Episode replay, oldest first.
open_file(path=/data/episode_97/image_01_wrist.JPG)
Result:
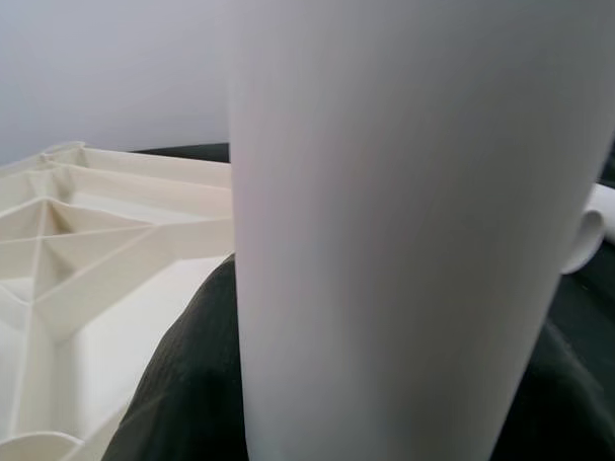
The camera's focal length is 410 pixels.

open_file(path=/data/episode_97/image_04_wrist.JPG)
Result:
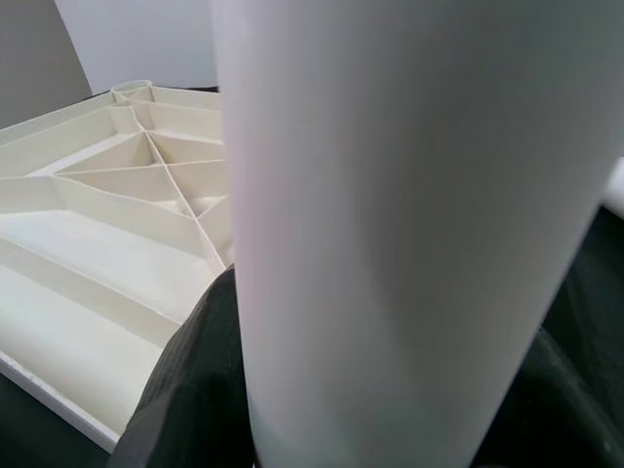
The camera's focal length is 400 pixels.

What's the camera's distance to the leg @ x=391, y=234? 0.045 m
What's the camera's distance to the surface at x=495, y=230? 0.047 m
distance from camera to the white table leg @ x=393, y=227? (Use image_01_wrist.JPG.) 0.048 m
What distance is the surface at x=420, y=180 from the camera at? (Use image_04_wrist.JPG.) 0.042 m
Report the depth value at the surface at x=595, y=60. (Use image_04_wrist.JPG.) 0.040 m
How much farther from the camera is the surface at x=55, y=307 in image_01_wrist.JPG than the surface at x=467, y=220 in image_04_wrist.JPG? 0.208 m
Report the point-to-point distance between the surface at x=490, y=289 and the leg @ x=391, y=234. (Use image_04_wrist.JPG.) 0.017 m
